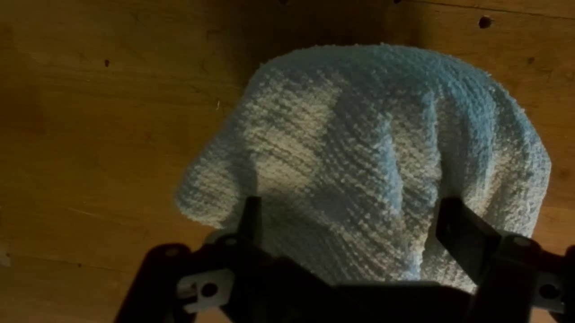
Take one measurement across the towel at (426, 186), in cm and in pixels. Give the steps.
True span ≈ 14.8 cm
Endpoints: (240, 100), (530, 234)
Span in pixels = sqrt((530 - 240)^2 + (234 - 100)^2) = 319 px
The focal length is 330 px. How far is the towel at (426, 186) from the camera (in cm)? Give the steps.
Distance from the camera = focal length * true span / span in pixels = 330 * 14.8 / 319 = 15.3 cm
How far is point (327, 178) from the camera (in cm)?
15.2
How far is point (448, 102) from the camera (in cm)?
14.0
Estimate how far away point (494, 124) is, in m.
0.148
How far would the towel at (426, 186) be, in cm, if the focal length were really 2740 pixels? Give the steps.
Distance from the camera = focal length * true span / span in pixels = 2740 * 14.8 / 319 = 127.1 cm
